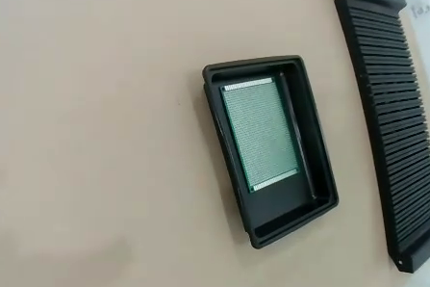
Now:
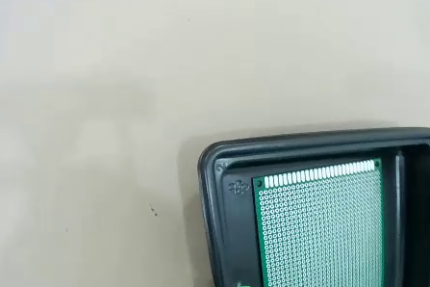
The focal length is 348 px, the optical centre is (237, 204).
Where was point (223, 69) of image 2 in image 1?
[199, 44]
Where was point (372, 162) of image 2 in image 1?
[270, 78]
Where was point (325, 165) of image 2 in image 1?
[248, 81]
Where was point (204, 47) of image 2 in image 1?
[190, 35]
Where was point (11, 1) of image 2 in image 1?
[105, 13]
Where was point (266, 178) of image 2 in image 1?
[225, 86]
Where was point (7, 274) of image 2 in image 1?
[114, 133]
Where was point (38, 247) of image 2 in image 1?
[130, 118]
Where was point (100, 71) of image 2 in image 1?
[151, 45]
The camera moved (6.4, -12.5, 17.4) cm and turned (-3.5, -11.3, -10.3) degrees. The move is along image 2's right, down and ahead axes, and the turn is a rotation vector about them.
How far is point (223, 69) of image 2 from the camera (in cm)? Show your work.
Match in image 1: (199, 44)
Lens distortion: too large to triangulate
Depth ~ 14.9 cm
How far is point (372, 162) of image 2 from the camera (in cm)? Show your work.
Match in image 1: (270, 78)
Lens distortion: too large to triangulate
Depth ~ 18.1 cm
